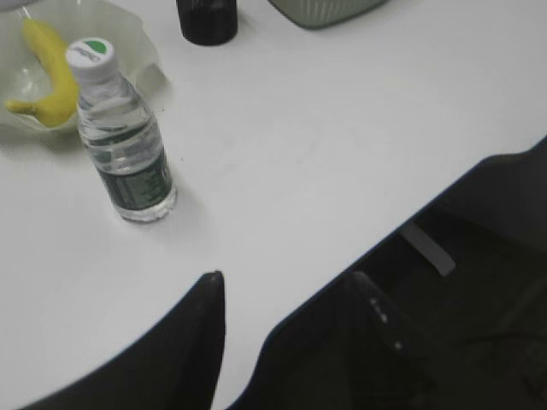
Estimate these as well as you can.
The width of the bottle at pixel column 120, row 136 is 53 millimeters.
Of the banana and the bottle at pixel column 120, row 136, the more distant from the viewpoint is the banana.
